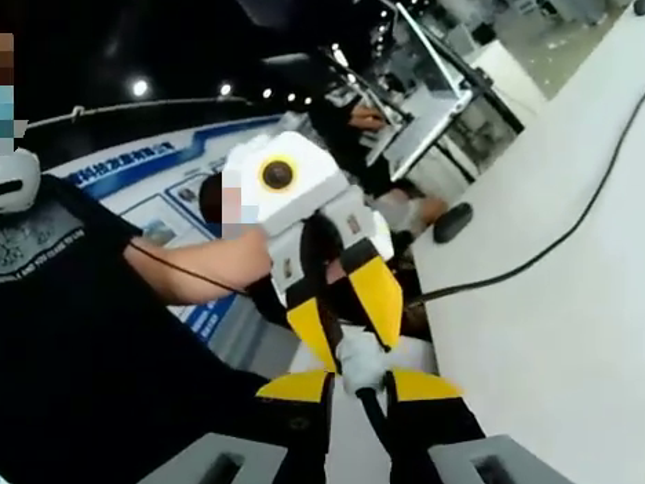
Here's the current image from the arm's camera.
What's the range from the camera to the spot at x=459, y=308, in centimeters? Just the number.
38.1
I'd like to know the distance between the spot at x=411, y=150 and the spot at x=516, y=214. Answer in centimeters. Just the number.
29.9
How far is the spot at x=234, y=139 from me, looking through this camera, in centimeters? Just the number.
305.9
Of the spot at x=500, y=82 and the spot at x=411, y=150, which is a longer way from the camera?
spot at x=500, y=82
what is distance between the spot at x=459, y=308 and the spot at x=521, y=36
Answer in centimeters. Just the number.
477.3
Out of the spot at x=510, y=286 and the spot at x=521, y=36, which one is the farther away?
spot at x=521, y=36
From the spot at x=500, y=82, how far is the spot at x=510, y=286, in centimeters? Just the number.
179.4
